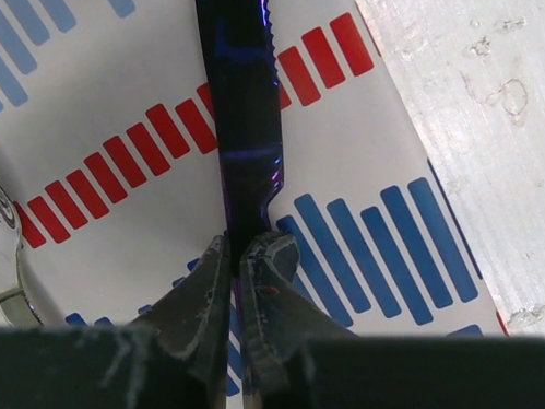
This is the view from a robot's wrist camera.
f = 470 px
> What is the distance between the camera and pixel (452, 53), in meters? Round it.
0.13m.
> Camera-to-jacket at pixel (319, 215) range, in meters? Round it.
I don't see any jacket in this image.
